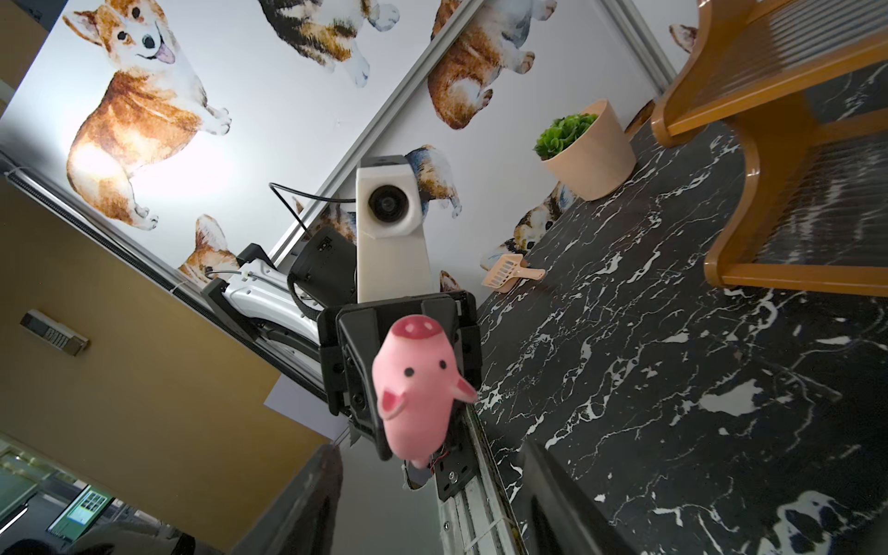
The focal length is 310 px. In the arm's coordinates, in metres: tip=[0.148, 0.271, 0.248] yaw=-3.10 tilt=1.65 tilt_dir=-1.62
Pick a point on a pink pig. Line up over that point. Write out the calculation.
Pink pig: pixel (414, 436)
Where the gripper would land: (433, 458)
Offset right in the picture ≈ 0.004 m
Offset up in the picture ≈ -0.001 m
Picture right, in the arm's axes = (cos(yaw), sin(yaw)) = (cos(-3.10), sin(-3.10)) = (-0.999, -0.042)
Picture up, in the arm's axes = (-sin(yaw), cos(yaw)) = (0.042, -0.999)
Move = offset right × picture right + offset up × picture up = 0.004 × (-0.999, -0.042) + (-0.001) × (0.042, -0.999) = (-0.004, 0.001) m
New position = tip + move = (0.148, 0.271) + (-0.004, 0.001) = (0.144, 0.272) m
Distance to move = √((-0.004)² + 0.001²) = 0.004 m
Already lined up (within 0.02 m)? 0.004 < 0.02, so yes
